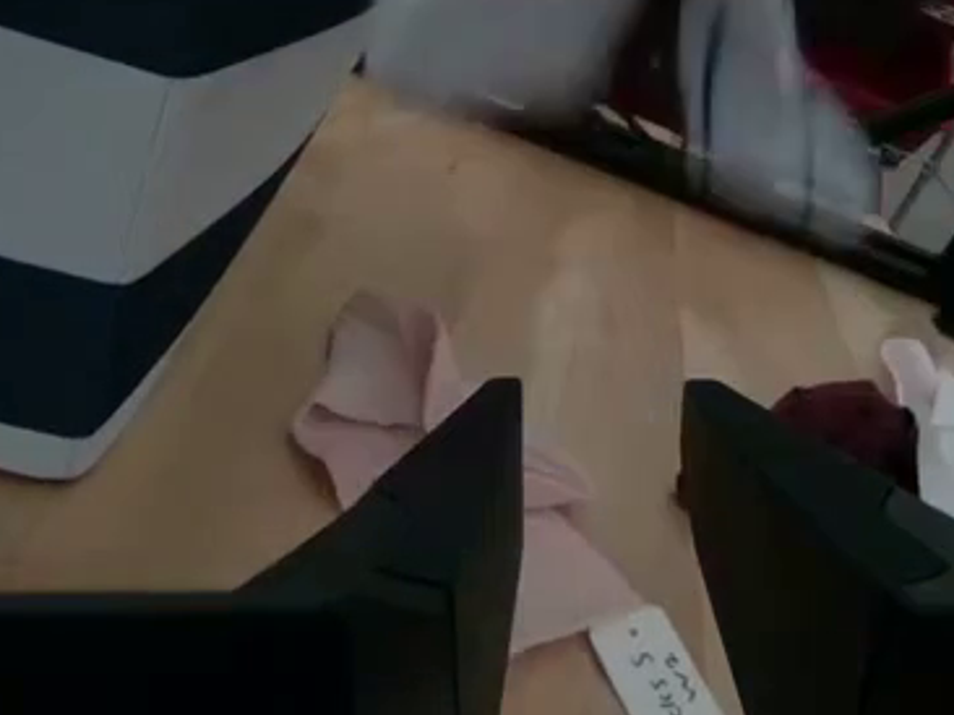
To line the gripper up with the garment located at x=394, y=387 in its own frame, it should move 71 mm left and 120 mm down.
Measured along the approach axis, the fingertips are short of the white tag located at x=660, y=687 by 129 mm.
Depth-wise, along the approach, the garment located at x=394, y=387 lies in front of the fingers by 239 mm.
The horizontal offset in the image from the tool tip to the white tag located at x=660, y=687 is 35 mm right.
